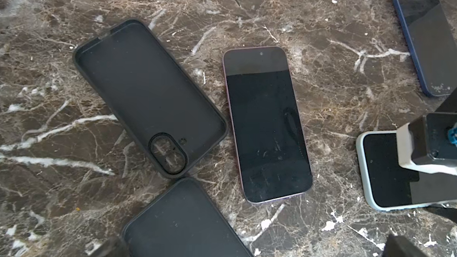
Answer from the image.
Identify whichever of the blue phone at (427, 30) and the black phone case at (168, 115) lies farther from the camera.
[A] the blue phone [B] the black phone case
A
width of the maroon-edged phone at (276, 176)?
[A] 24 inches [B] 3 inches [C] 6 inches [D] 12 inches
B
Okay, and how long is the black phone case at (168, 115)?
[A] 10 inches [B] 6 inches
B
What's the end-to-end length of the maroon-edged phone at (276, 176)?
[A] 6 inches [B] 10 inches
A
